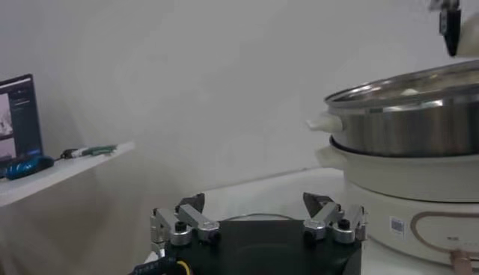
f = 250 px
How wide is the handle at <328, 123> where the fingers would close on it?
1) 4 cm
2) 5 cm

2

